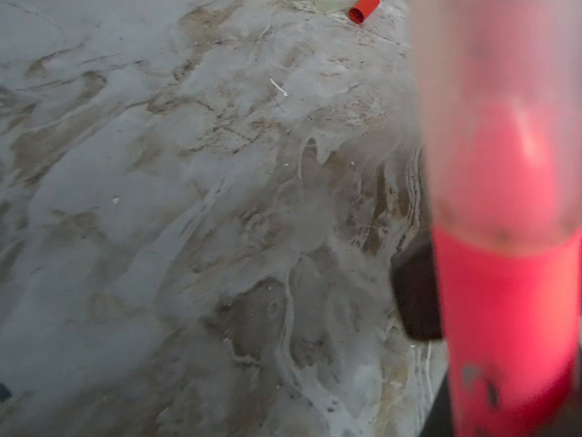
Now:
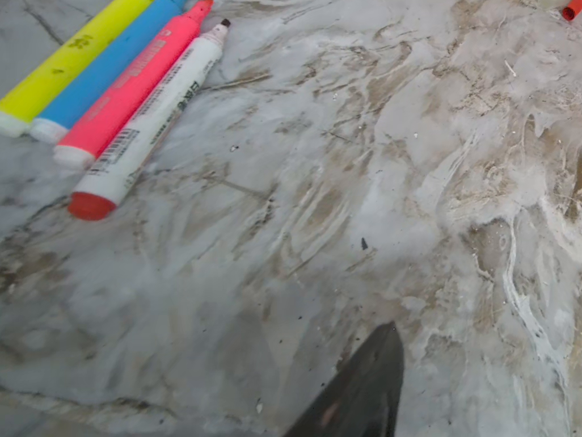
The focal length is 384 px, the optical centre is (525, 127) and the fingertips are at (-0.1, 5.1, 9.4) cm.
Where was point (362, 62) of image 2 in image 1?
[0, 110]
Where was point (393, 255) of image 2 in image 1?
[69, 390]
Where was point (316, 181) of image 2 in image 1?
out of view
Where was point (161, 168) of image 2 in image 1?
out of view
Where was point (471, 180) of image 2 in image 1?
[219, 241]
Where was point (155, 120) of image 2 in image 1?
out of view
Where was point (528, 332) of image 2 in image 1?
[317, 411]
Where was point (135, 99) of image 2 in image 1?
out of view
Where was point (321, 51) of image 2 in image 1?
out of view
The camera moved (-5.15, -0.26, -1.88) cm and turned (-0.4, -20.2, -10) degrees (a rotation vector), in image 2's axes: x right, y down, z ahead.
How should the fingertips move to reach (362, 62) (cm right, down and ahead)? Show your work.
Match in image 1: (0, 110)
Lens distortion: small
Corrected for the turn = (0, 110) rotated by (0.4, 20.2, 10) degrees = (276, 58)
Parallax in x = 276 - 362 = -86 px
Pixels from centre = 276 - 525 = -249 px
Depth = (focal length * move right - pixels from centre * move ahead) / parallax = (384 * (-5.15) - (-249) * (-1.88)) / (-86) = (-1977.6 - 468.12) / (-86) = -2445.72 / (-86) = 28.4 cm
Right of the camera ≈ -12.2 cm
Down from the camera ≈ -4.5 cm
Offset = (right, down, depth) - fingertips = (-12.2, -4.5, 28.4) - (-0.1, 5.1, 9.4) = (-12.1, -9.6, 19.0) cm
Between the fingers? no
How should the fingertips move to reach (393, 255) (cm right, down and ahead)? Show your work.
Match in image 1: (69, 390)
Lens distortion: small
Corrected for the turn = (69, 390) rotated by (0.4, 20.2, 10) degrees = (282, 266)
Parallax in x = 282 - 393 = -111 px
Pixels from centre = 282 - 525 = -243 px
Depth = (focal length * move right - pixels from centre * move ahead) / parallax = (384 * (-5.15) - (-243) * (-1.88)) / (-111) = (-1977.6 - 456.84) / (-111) = -2434.44 / (-111) = 21.9 cm
Right of the camera ≈ -7.6 cm
Down from the camera ≈ 6.8 cm
Offset = (right, down, depth) - fingertips = (-7.6, 6.8, 21.9) - (-0.1, 5.1, 9.4) = (-7.5, 1.7, 12.5) cm
Between the fingers? no
